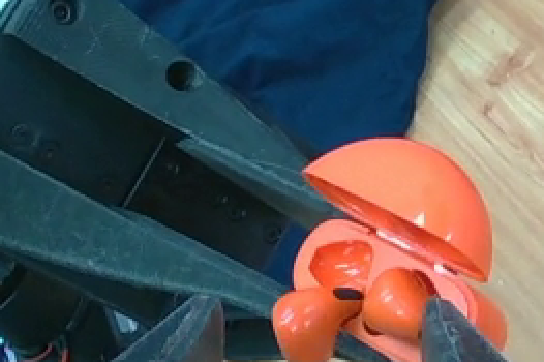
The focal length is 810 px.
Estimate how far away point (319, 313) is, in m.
0.156
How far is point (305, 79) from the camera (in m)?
0.541
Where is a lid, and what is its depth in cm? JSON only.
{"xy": [389, 183], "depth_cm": 15.4}
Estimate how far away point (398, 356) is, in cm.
16.3
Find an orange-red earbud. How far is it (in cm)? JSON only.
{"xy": [311, 317], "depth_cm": 15.6}
